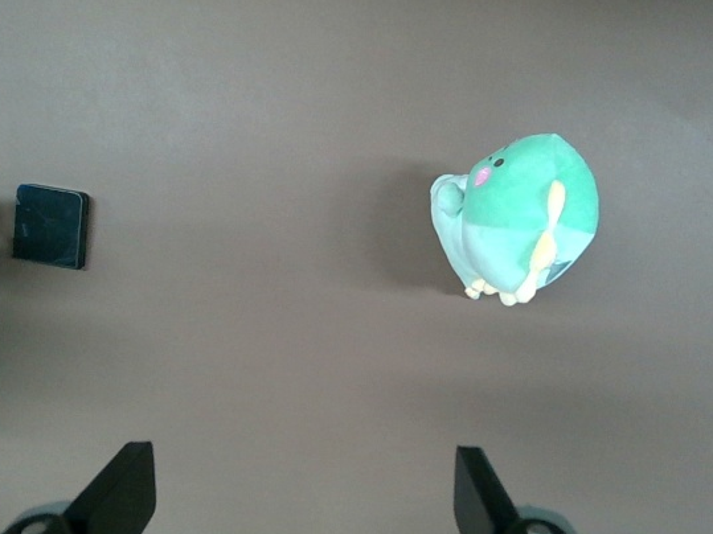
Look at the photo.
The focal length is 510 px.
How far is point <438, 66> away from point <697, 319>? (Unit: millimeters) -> About 397 millimeters
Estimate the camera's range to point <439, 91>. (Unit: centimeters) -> About 53.8 centimeters
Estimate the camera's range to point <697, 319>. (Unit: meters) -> About 0.570 meters
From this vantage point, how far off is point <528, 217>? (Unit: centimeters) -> About 37.4 centimeters
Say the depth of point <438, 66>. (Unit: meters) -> About 0.535 meters
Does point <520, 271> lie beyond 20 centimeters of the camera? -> Yes
